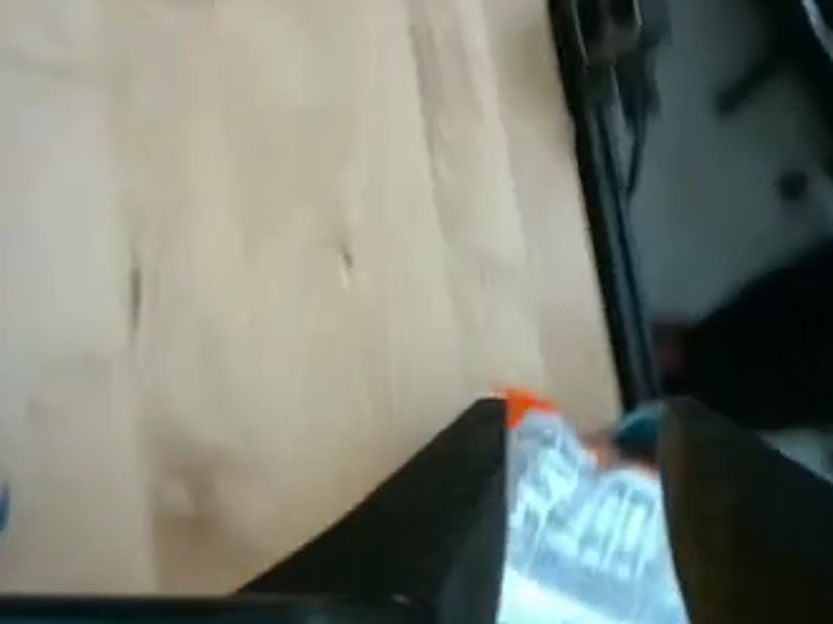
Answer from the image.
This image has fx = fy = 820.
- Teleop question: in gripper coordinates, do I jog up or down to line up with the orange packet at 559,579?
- Down
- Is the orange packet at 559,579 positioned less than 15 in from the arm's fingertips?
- Yes
